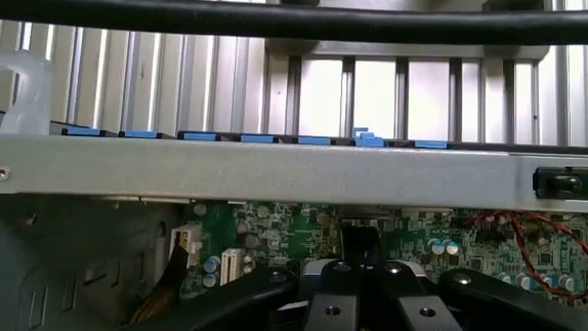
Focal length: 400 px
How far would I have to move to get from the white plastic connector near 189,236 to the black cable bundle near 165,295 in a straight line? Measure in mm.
50 mm

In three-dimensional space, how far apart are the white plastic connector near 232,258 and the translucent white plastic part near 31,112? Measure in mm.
143 mm

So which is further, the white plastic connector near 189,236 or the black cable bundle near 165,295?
the white plastic connector

